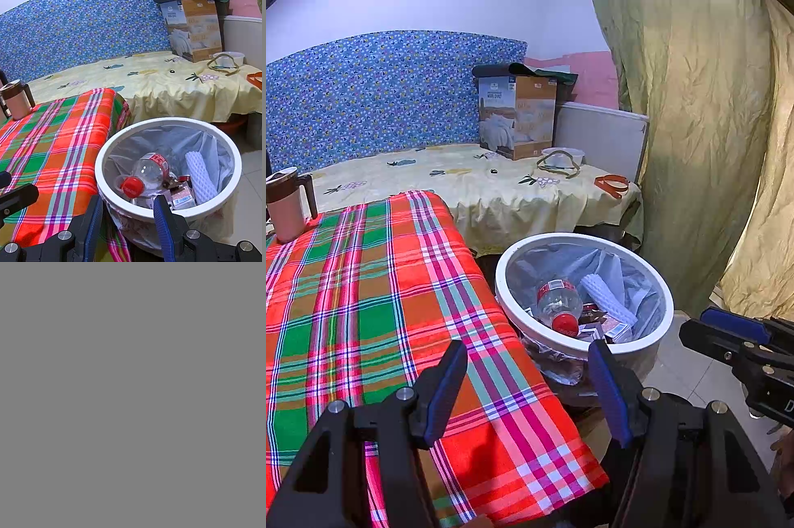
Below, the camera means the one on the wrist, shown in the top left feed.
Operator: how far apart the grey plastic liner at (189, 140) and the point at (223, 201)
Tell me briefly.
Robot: Around 18.5 cm, point to point.
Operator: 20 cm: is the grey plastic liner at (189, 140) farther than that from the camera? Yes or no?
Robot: Yes.
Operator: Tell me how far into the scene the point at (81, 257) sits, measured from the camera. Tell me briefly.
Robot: 6.1 cm or so.
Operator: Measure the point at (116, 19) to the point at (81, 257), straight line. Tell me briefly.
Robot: Close to 166.2 cm.
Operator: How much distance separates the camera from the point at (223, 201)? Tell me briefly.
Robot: 19.0 cm.
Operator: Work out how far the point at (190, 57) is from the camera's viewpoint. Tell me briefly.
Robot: Looks like 124.4 cm.
